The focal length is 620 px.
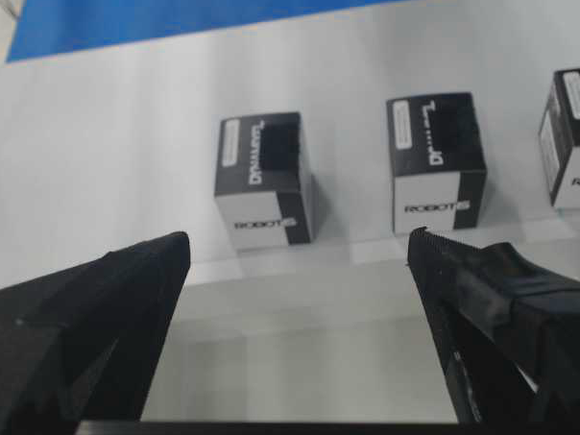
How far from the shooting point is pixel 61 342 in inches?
3.45

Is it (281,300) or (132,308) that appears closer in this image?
(132,308)

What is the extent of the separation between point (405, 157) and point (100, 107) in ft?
0.833

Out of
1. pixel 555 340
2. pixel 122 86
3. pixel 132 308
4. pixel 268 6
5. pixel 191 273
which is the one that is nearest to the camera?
pixel 555 340

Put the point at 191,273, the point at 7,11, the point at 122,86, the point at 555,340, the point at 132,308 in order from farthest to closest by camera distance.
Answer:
1. the point at 7,11
2. the point at 122,86
3. the point at 191,273
4. the point at 132,308
5. the point at 555,340

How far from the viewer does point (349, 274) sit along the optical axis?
37.3 centimetres

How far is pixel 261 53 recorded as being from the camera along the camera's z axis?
19.03 inches

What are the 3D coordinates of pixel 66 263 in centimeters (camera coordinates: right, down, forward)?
(-14.0, 2.9, 39.0)

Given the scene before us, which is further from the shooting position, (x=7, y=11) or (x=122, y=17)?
(x=7, y=11)

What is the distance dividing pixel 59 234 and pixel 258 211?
146mm

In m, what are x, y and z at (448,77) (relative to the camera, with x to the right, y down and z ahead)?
(0.111, -0.098, 0.440)

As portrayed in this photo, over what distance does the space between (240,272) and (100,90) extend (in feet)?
0.692

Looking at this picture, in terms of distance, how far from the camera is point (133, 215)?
40.5 cm

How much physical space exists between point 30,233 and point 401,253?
0.240m

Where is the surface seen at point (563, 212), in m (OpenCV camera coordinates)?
(0.159, -0.003, 0.364)

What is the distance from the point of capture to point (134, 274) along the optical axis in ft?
0.388

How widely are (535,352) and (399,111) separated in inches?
10.73

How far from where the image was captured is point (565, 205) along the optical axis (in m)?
0.361

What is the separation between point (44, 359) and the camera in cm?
8.2

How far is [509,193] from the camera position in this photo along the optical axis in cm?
37.7

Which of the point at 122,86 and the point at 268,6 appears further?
the point at 268,6

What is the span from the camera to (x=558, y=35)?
1.474ft

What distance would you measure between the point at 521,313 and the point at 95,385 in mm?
78
